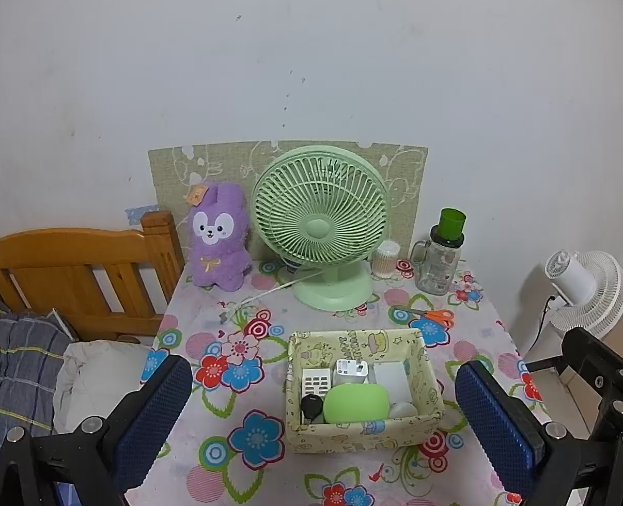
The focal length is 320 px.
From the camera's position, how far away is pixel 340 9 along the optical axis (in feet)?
1.499

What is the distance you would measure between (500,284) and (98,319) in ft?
4.127

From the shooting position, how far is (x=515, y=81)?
1.712 ft

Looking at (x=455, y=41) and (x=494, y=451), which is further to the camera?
(x=455, y=41)

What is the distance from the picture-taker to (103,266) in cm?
71.5

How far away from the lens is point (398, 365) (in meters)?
0.465

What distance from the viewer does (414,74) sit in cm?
53.2

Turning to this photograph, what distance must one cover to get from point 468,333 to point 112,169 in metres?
0.844

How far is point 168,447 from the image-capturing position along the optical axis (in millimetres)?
372

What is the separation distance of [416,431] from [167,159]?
0.671 meters

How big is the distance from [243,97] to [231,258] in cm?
32.4

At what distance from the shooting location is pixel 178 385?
0.319 ft

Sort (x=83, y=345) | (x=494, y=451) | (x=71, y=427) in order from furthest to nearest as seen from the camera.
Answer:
(x=83, y=345) → (x=71, y=427) → (x=494, y=451)

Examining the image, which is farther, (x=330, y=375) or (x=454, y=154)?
(x=454, y=154)

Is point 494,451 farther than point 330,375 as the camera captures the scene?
No

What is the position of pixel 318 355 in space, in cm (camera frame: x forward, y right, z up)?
(47.0, 1.0, -15.7)

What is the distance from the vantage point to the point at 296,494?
1.084 feet

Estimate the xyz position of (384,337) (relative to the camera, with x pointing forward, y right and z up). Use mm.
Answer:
(454, 109, -127)

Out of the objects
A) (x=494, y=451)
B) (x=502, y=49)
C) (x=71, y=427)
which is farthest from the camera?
(x=502, y=49)

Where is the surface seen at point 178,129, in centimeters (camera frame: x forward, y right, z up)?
(57.5, -27.2, 25.5)

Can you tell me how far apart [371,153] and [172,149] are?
416mm

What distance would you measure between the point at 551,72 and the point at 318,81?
22.03 inches

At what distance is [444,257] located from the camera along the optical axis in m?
0.603
